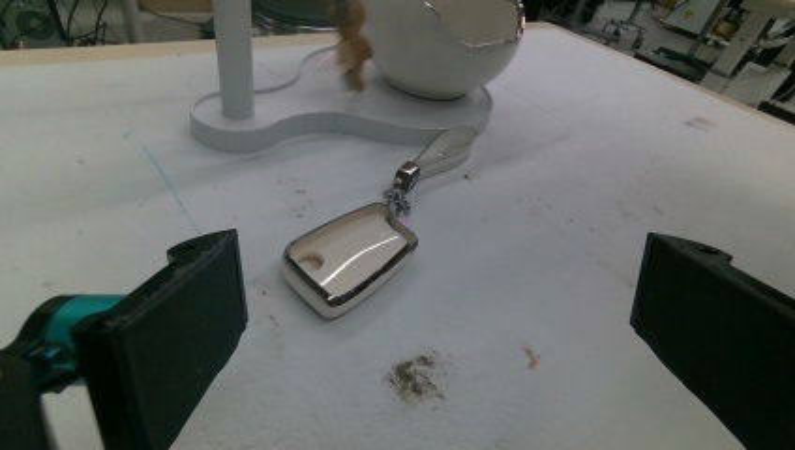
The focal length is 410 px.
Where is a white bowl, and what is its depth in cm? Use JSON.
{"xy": [443, 42], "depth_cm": 28.3}
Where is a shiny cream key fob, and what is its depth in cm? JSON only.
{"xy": [349, 255], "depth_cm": 19.6}
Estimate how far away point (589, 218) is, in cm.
27.5
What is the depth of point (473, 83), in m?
0.319
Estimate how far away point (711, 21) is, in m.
3.114
